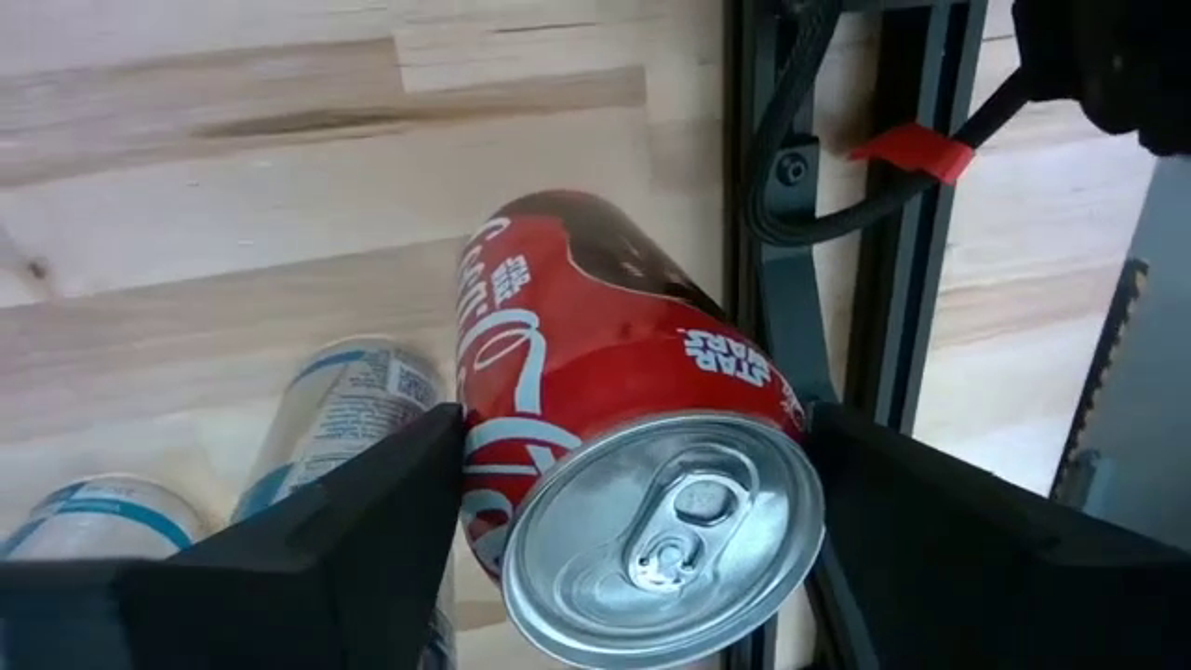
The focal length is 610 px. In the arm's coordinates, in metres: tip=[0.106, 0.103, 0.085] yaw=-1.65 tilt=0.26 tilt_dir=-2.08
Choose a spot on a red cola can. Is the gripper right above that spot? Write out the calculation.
Red cola can: pixel (596, 375)
Going straight down, the gripper lands at: (649, 432)
Error right in the image ~ -0.013 m
Error up in the image ~ 0.019 m
Image right, in the arm's axes = (cos(yaw), sin(yaw)) = (cos(-1.65), sin(-1.65)) = (-0.079, -0.997)
Image up, in the arm's axes = (-sin(yaw), cos(yaw)) = (0.997, -0.079)
Move = error right * image right + error up * image up = -0.013 * (-0.079, -0.997) + 0.019 * (0.997, -0.079) = (0.020, 0.011) m
Goal = tip + move = (0.106, 0.103) + (0.020, 0.011) = (0.126, 0.114) m
Distance to move = sqrt(0.020**2 + 0.011**2) = 0.023 m
Lined up (within 0.02 m)? 0.023 >= 0.02, so no
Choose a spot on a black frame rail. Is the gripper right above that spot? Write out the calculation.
Black frame rail: pixel (782, 280)
Going straight down, the gripper lands at: (649, 432)
Error right in the image ~ 0.068 m
Error up in the image ~ -0.006 m (measured in the arm's xy plane; from this camera angle, the point appears above the landing spot)
Image right, in the arm's axes = (cos(yaw), sin(yaw)) = (cos(-1.65), sin(-1.65)) = (-0.079, -0.997)
Image up, in the arm's axes = (-sin(yaw), cos(yaw)) = (0.997, -0.079)
Move = error right * image right + error up * image up = 0.068 * (-0.079, -0.997) + (-0.006) * (0.997, -0.079) = (-0.011, -0.067) m
Goal = tip + move = (0.106, 0.103) + (-0.011, -0.067) = (0.095, 0.036) m
Distance to move = sqrt((-0.011)**2 + (-0.067)**2) = 0.068 m
Lined up (within 0.02 m)? 0.068 >= 0.02, so no
